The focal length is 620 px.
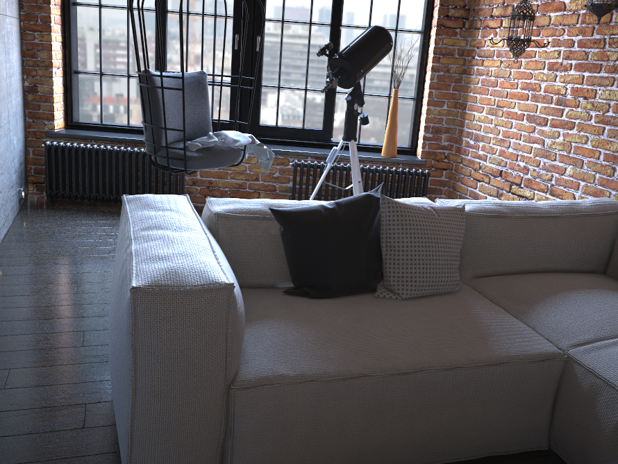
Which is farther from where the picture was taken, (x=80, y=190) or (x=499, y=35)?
(x=80, y=190)

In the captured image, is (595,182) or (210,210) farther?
(595,182)

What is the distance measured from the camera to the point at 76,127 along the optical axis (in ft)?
16.6

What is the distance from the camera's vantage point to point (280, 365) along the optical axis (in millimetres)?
1769

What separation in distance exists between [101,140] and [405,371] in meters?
3.73

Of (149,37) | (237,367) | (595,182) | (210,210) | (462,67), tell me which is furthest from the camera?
(149,37)

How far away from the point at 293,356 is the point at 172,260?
0.45 m

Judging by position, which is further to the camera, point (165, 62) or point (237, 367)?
point (165, 62)

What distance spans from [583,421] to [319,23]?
381 centimetres

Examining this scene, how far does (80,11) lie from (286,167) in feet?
126

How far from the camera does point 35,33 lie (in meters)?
4.67

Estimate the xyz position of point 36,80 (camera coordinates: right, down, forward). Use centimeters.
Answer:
(-209, -117, 476)

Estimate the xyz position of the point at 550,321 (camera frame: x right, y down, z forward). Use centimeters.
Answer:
(87, 32, 220)

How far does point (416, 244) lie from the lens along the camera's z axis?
89.1 inches

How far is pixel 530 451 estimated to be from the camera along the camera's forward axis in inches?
81.8

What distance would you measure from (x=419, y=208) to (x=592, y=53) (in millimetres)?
1821

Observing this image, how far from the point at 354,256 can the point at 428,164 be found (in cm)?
284

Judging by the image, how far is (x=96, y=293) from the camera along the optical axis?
10.3ft

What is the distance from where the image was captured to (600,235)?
110 inches

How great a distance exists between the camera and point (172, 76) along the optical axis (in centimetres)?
308

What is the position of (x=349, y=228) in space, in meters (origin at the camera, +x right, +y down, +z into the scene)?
(0.15, -0.01, 2.25)

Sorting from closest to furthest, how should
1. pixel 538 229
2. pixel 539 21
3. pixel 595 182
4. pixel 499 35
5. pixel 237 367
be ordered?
pixel 237 367
pixel 538 229
pixel 595 182
pixel 539 21
pixel 499 35

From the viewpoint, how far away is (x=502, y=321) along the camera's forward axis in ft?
7.08
